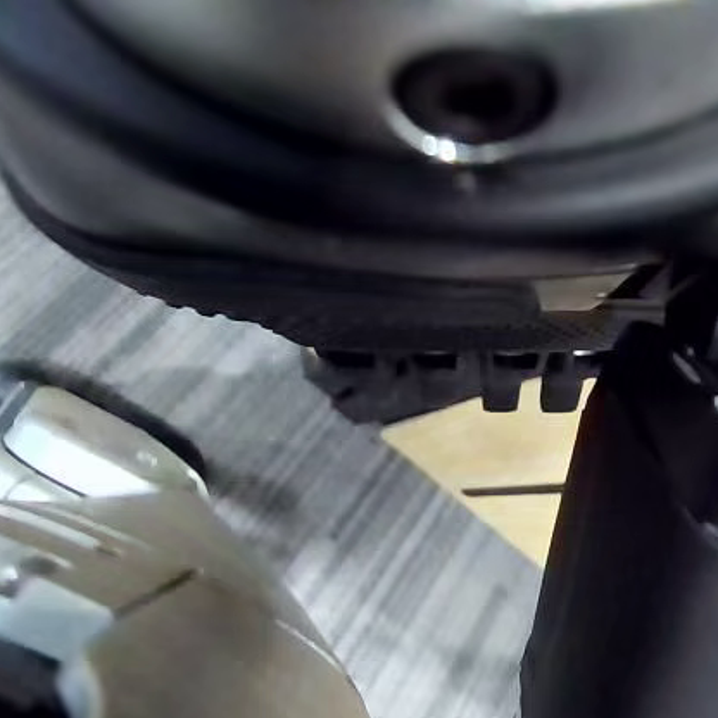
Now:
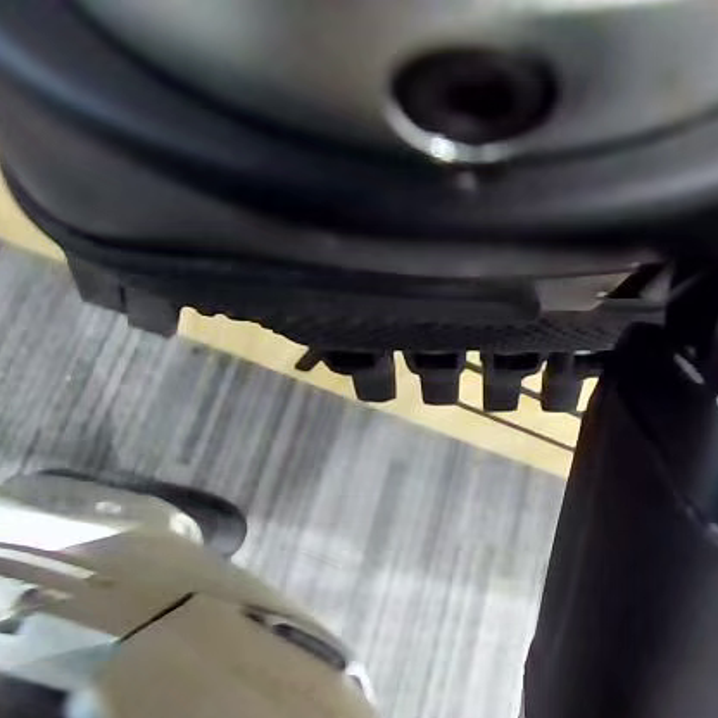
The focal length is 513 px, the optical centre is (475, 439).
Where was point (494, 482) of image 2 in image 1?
hidden
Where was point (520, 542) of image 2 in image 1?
hidden
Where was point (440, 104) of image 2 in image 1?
on the gripper
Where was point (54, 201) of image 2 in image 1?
on the gripper
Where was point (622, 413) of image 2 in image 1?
on the gripper
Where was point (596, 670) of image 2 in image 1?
on the gripper
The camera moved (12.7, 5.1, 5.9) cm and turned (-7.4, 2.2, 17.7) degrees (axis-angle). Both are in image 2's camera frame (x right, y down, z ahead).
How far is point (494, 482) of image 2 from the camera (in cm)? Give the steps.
In image 1: hidden, so can't triangulate
Depth by eye ≈ 76.4 cm
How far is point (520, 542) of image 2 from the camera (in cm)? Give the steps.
In image 1: hidden, so can't triangulate
Depth by eye ≈ 78.5 cm
